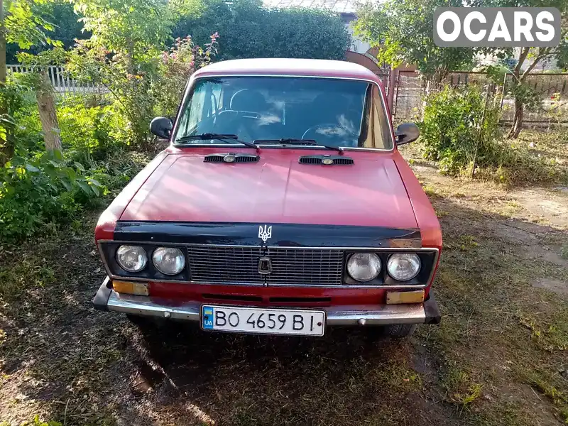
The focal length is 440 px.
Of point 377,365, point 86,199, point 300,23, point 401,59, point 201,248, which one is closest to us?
point 201,248

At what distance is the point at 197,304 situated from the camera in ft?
8.23

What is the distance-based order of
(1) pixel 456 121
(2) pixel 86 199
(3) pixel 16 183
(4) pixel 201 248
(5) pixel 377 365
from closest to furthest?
1. (4) pixel 201 248
2. (5) pixel 377 365
3. (3) pixel 16 183
4. (2) pixel 86 199
5. (1) pixel 456 121

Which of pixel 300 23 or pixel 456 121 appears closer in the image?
pixel 456 121

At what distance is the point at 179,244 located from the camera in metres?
2.37

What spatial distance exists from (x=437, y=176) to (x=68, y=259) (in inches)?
229

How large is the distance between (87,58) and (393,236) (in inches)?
273

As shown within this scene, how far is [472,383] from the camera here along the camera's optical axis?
2762 mm

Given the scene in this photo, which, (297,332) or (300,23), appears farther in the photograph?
(300,23)

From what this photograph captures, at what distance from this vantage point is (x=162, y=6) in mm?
9227

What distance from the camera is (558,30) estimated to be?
353 inches

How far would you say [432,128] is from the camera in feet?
27.1

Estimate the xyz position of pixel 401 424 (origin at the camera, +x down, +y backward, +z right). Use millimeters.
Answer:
(1166, -2430, 647)

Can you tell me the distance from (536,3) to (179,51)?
286 inches

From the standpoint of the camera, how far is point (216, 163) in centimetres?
309

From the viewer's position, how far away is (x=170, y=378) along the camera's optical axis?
2.75 meters

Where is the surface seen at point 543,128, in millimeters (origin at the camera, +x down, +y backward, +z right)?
(-1912, -10031, 5896)

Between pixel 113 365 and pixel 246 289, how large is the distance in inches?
44.3

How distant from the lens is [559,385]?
9.18ft

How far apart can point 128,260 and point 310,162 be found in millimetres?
1375

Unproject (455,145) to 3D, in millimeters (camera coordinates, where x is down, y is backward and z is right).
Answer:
(-1178, -7668, 2978)

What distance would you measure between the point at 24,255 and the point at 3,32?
2136 millimetres

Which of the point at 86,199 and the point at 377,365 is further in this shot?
the point at 86,199
